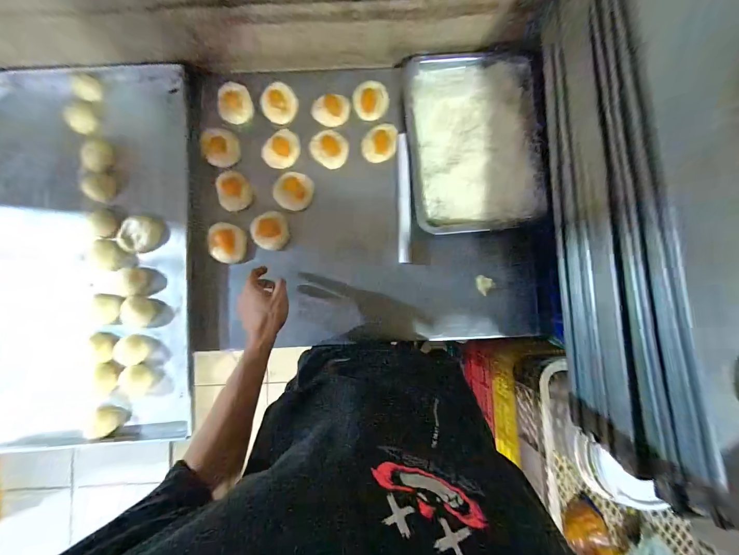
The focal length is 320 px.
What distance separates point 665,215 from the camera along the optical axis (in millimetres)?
340

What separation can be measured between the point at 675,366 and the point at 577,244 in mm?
203

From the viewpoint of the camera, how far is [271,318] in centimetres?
48.7

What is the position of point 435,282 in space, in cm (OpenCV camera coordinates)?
(13.0, 1.0, 63.4)

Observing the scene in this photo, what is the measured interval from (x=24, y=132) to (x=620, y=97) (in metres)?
1.07

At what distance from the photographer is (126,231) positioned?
61.9 centimetres

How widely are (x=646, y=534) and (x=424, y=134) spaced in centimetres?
102.4

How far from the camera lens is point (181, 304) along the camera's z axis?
0.62m

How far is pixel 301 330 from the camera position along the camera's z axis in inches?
23.98

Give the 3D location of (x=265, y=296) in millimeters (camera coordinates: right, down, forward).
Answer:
(-169, 31, 519)

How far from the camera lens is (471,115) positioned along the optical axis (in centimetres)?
61.7

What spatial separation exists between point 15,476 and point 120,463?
13.82 inches

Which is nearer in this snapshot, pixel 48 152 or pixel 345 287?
pixel 345 287

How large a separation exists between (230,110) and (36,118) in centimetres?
42.0

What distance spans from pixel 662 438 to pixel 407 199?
49.2cm

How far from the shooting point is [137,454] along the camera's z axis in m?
1.57

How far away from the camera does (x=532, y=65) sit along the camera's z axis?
0.61 m

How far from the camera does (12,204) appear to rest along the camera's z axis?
0.66 meters

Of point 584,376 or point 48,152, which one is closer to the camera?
point 584,376

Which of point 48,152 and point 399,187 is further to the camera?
point 48,152

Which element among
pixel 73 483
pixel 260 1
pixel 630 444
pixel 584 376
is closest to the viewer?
pixel 630 444

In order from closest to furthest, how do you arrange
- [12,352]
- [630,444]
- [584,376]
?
[630,444] → [584,376] → [12,352]

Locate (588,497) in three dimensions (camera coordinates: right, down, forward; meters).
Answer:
(0.527, 0.528, 0.769)
